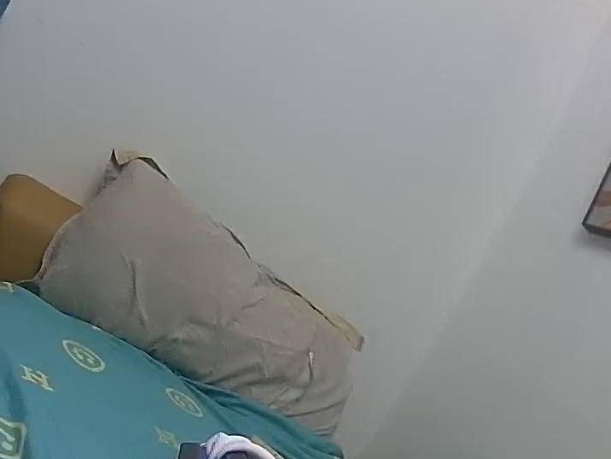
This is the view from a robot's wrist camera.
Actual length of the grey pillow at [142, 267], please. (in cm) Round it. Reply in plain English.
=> The estimated length of the grey pillow at [142, 267] is 66 cm.
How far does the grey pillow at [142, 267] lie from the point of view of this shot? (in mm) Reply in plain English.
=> The z-distance from the camera to the grey pillow at [142, 267] is 1186 mm.
